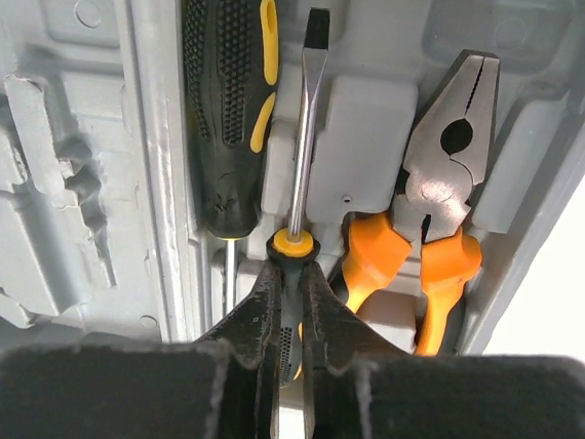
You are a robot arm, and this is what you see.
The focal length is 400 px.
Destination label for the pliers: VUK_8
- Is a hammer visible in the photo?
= No, none is visible
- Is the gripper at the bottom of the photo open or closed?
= Closed around a handle
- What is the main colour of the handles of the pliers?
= The handles of the pliers are mainly orange.
- At what distance from the camera does the flat-blade screwdriver at (303, 142) appear? I need it in metres.
= 0.115
- Let me check the distance from the orange-handled pliers at (439, 182) to the flat-blade screwdriver at (303, 142). I need it in metres.
= 0.044
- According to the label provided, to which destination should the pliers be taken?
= The pliers should be taken to VUK_8.
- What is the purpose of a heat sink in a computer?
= A heat sink draws heat away from a component, such as the processor, to keep it from overheating.
